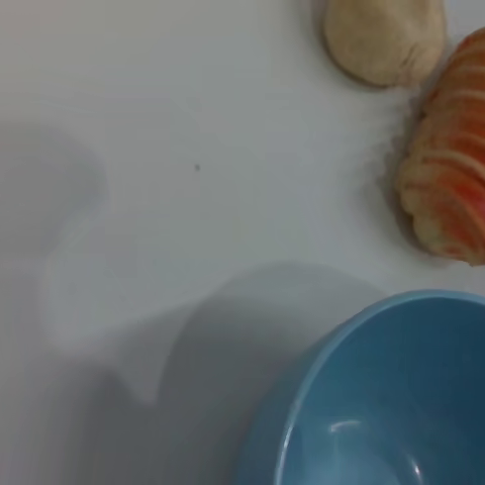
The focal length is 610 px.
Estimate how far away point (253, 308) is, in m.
0.26
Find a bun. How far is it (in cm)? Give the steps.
Position in the image: (382, 41)
Opposite edges: (325, 44), (446, 44)
Apparent size = 446 − 325 = 121 px
True size ≈ 5.8 cm
Depth = focal length × true size / apparent size = 610 × 5.8 / 121 = 29.2 cm
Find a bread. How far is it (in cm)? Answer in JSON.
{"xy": [453, 181], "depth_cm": 27.6}
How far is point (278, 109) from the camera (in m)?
0.29
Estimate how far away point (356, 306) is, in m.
0.28
